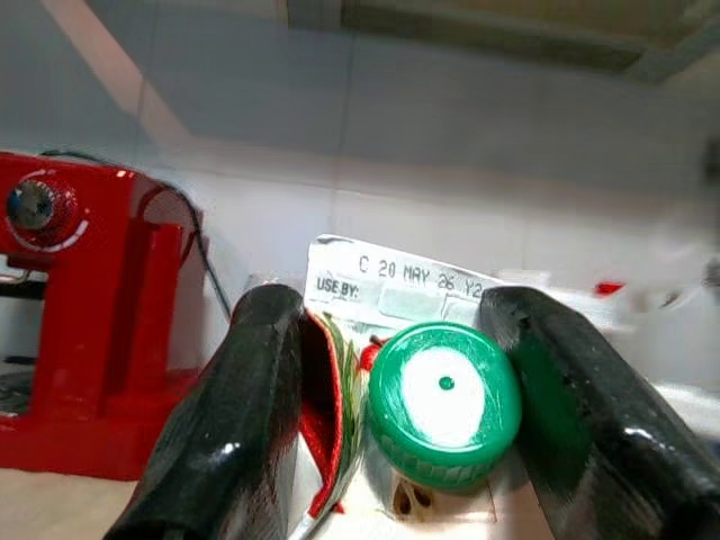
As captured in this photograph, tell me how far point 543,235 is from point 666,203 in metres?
0.250

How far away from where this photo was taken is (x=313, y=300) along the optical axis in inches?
4.08

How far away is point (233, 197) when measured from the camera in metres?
0.633

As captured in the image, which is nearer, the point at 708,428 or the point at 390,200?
the point at 708,428

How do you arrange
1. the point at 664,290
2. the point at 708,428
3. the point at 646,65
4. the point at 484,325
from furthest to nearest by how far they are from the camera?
the point at 646,65
the point at 664,290
the point at 708,428
the point at 484,325

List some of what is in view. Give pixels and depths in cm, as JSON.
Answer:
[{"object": "green screw cap", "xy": [444, 401], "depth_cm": 7.8}]

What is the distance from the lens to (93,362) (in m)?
0.397

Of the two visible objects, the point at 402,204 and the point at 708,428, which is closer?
the point at 708,428

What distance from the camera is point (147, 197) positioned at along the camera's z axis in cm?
43.7

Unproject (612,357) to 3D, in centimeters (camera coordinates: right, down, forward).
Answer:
(3.7, 1.4, 6.6)

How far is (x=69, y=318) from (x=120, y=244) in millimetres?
79

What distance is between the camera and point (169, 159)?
636 mm

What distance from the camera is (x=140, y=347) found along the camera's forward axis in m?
0.432

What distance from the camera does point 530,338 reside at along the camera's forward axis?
7.9 centimetres

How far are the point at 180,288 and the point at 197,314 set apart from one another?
78 mm

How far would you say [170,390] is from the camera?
1.470 feet

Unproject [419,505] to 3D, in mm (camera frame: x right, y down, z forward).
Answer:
(11, 44, 82)

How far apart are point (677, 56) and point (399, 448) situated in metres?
0.825
